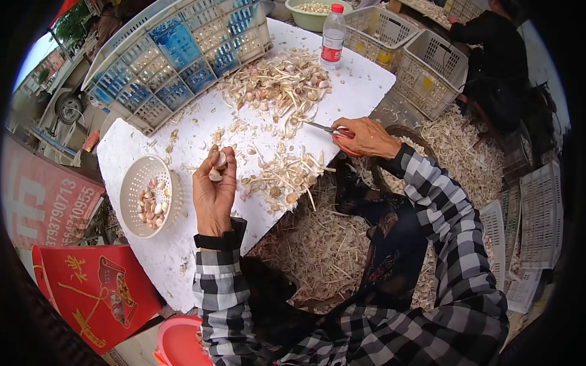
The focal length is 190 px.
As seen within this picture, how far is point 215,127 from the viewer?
46.1cm

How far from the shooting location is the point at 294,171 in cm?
42.7

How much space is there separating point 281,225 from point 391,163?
1.497 feet

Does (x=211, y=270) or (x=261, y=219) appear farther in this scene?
(x=261, y=219)

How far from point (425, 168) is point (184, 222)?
52.5 cm

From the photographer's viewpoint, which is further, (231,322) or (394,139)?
(394,139)

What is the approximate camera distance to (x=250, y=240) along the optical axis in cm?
39.2

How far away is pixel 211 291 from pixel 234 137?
0.358 meters

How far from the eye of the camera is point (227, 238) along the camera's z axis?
0.874ft

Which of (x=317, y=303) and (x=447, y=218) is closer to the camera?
(x=447, y=218)

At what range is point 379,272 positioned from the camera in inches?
12.99

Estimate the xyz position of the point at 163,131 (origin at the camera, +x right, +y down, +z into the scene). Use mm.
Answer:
(-395, -153, 462)

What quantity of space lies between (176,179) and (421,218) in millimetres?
559

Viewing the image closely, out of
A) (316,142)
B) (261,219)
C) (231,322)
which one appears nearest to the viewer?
(231,322)

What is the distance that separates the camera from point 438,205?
0.251 meters

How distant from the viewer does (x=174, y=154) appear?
44.2cm

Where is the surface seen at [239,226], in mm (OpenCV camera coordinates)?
(-91, 76, 310)

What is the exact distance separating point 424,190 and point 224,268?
0.345 m

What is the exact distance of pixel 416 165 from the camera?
27.2 centimetres

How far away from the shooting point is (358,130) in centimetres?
34.7

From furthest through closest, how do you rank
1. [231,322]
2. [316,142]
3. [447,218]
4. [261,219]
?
[316,142], [261,219], [447,218], [231,322]

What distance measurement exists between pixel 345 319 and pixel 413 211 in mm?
281

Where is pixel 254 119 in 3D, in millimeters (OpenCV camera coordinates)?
(-99, -165, 463)
